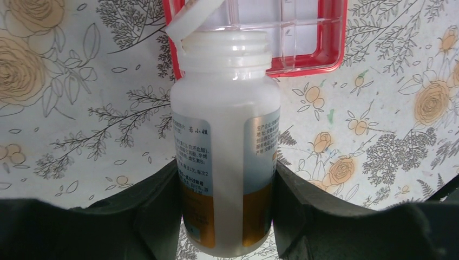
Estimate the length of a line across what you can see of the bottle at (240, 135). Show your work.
Actual span: about 4.5 cm
Edges: (174, 140), (278, 133)
Apparent span = sqrt((278 - 174)^2 + (140 - 133)^2) = 104 px
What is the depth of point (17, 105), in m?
0.136
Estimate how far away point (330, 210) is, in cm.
6.5
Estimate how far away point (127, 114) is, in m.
0.153
